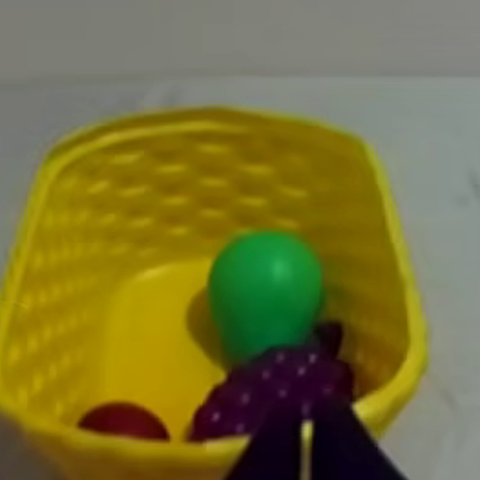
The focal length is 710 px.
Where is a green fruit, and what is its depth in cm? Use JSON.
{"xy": [267, 276], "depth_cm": 37.9}
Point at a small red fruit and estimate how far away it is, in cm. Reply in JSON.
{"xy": [117, 417], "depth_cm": 32.9}
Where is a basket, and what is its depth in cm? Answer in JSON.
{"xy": [159, 181], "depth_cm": 43.4}
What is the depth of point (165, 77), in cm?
71.1
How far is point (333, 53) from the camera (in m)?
0.705
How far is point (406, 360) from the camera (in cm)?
28.1
